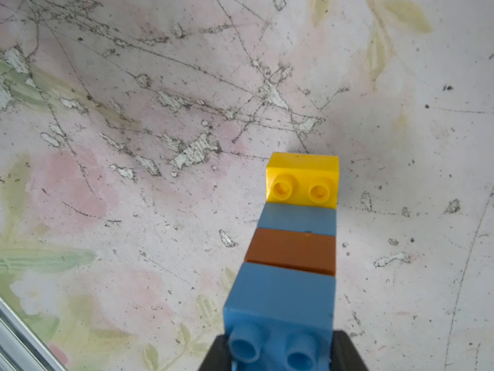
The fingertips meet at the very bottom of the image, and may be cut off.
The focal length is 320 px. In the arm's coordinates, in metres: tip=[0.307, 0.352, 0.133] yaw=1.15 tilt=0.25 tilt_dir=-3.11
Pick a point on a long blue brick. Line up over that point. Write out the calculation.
Long blue brick: pixel (280, 302)
Spot straight below the gripper: (278, 353)
Gap right in the picture ≈ 0.000 m
Gap up in the picture ≈ 0.017 m
Picture right, in the arm's axes = (cos(yaw), sin(yaw)) = (cos(1.15), sin(1.15)) = (0.408, 0.913)
Picture up, in the arm's axes = (-sin(yaw), cos(yaw)) = (-0.913, 0.408)
Move = gap right × picture right + gap up × picture up = 0.000 × (0.408, 0.913) + 0.017 × (-0.913, 0.408) = (-0.016, 0.007) m
Goal = tip + move = (0.307, 0.352) + (-0.016, 0.007) = (0.291, 0.359) m
Distance to move = √((-0.016)² + 0.007²) = 0.017 m
Lined up before moving (within 0.02 m)? 0.017 < 0.02, so yes
